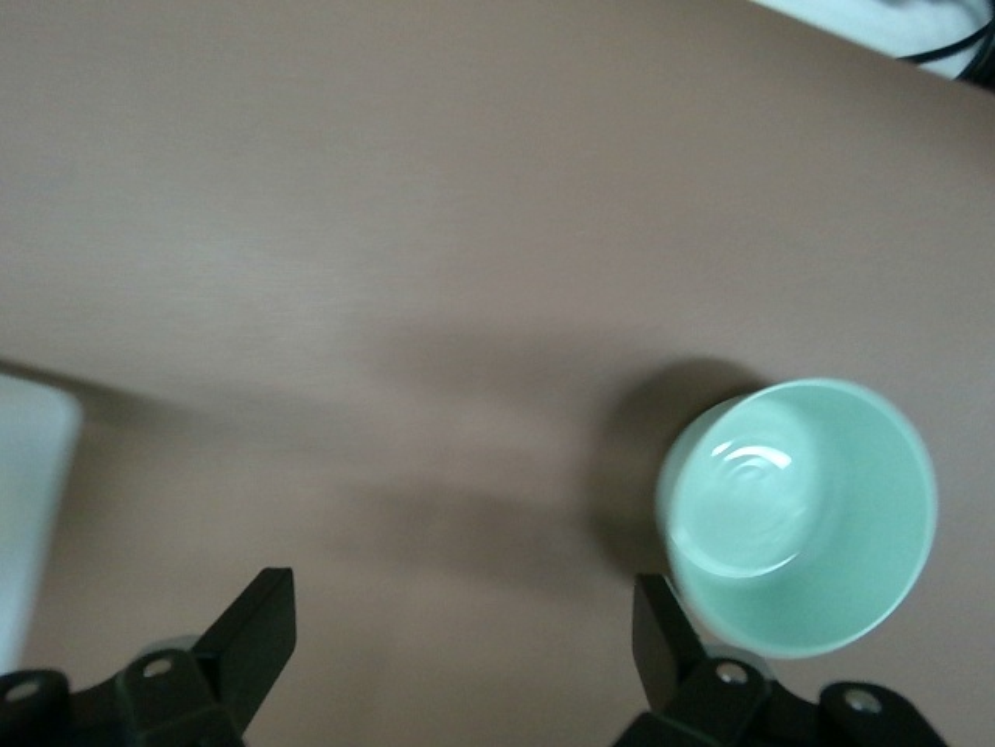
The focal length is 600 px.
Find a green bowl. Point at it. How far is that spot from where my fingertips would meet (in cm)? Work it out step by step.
Where the fingertips would meet: at (464, 608), depth ≈ 16.4 cm
Green bowl: at (796, 490), depth ≈ 30.1 cm
Ahead = object depth - fingertip depth = 30.1 - 16.4 = 13.7 cm
Right of the fingertips ≈ 15.8 cm
Down from the fingertips ≈ -0.7 cm
Straight-line distance = √(ahead² + right² + down²) = √(13.7² + 15.8² + (-0.7)²) = 20.9 cm
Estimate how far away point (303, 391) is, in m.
0.271
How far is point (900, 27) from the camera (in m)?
0.299
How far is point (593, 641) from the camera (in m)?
0.295
